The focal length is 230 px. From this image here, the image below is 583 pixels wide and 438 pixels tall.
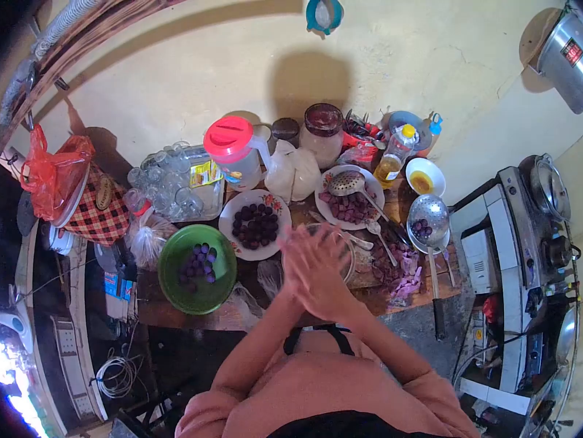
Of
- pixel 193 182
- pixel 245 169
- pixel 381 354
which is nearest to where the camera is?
pixel 381 354

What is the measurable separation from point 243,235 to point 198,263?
16.5cm

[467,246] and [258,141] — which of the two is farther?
[467,246]

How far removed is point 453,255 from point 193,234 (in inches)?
33.13

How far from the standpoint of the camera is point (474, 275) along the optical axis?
1.25 meters

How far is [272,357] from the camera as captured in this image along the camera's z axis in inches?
13.38

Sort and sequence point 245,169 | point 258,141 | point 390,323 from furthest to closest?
point 390,323, point 245,169, point 258,141

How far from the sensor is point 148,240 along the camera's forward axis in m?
0.56

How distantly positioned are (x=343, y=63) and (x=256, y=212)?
0.48 metres

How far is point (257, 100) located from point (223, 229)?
389 millimetres

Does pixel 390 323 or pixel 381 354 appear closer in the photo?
pixel 381 354

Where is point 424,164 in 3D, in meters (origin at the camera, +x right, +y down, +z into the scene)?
(0.454, -0.188, 0.658)

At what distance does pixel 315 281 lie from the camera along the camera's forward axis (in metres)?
0.32

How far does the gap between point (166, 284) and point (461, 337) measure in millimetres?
1915

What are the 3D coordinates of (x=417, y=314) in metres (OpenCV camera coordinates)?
(0.834, 0.643, 1.226)

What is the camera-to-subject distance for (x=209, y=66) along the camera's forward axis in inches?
17.60

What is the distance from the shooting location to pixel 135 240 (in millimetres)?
559

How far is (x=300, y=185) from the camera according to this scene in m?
0.66

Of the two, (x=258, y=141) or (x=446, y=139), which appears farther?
(x=446, y=139)

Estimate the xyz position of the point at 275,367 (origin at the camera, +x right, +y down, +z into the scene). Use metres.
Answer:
(-0.034, 0.267, 0.340)

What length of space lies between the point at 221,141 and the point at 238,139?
0.04 metres

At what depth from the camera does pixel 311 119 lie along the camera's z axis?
0.62 metres

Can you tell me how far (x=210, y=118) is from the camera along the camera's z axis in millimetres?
620
